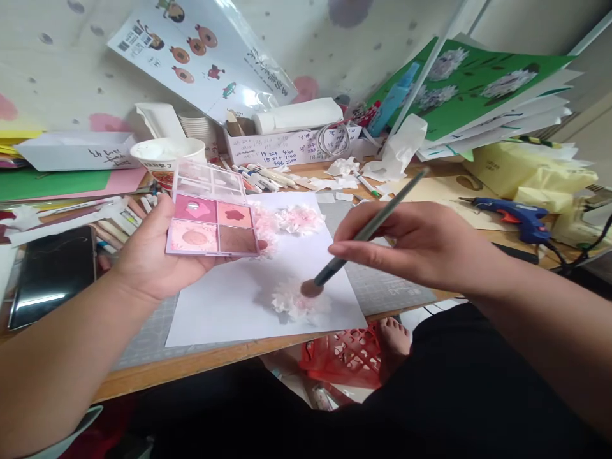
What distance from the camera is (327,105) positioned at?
41.7cm

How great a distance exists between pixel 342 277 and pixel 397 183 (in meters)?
0.344

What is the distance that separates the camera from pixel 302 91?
0.481m

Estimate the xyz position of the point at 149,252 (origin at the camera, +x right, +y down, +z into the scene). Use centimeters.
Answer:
(-12.6, 2.5, 14.7)

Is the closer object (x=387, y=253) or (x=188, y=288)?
(x=387, y=253)

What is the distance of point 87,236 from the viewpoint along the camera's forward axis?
0.249m

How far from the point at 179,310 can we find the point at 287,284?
0.420ft

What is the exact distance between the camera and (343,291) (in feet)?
0.834

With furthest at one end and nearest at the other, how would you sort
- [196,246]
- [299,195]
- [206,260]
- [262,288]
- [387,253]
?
[299,195] → [262,288] → [206,260] → [196,246] → [387,253]

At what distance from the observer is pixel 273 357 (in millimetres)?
737

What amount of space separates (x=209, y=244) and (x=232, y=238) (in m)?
0.027

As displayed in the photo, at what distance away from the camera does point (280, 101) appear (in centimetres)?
46.8

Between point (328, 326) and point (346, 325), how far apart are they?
0.068 feet

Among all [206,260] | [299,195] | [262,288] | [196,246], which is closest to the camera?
[196,246]

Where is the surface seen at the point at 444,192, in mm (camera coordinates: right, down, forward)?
(289, -106, 459)

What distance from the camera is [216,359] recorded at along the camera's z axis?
18.8cm

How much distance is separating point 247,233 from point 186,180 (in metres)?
0.117

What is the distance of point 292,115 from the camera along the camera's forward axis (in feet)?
1.297

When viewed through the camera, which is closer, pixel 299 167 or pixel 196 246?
pixel 196 246

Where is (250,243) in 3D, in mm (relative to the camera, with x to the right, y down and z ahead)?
(-63, 21, 219)

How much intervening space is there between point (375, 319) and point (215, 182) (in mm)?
302

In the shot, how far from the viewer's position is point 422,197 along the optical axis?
44.9 centimetres
